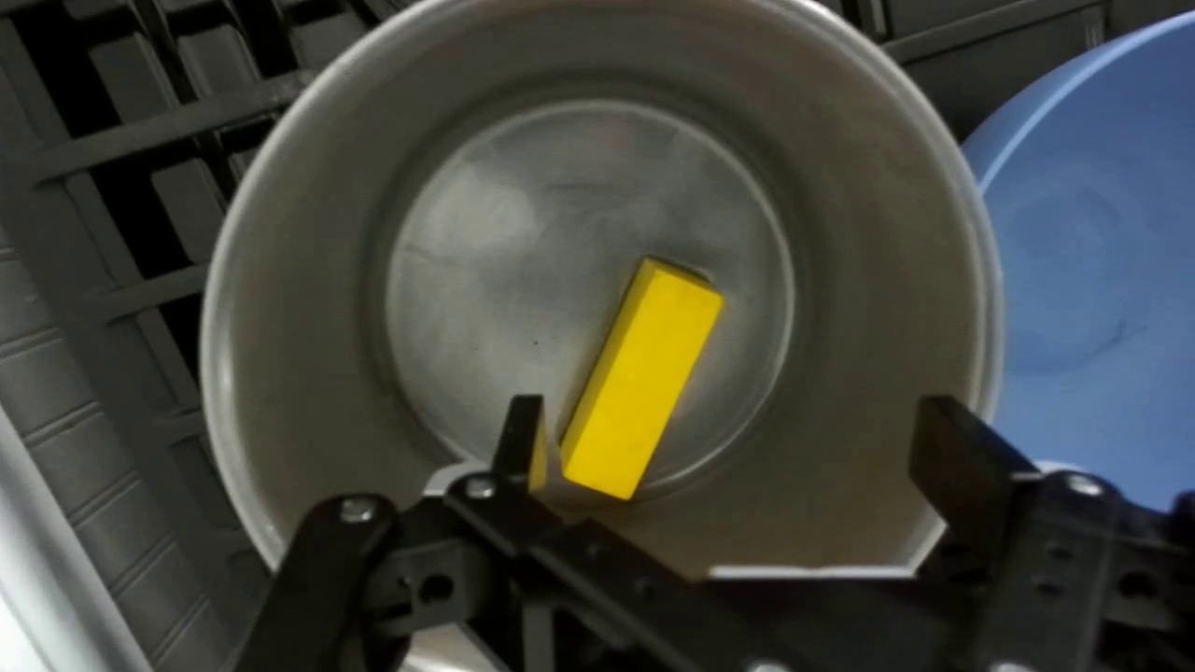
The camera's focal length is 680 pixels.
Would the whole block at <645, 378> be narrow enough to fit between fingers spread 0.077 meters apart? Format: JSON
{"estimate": true}

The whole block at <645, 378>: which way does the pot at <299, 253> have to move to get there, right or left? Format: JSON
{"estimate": "right"}

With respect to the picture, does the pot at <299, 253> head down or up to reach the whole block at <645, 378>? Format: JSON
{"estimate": "down"}

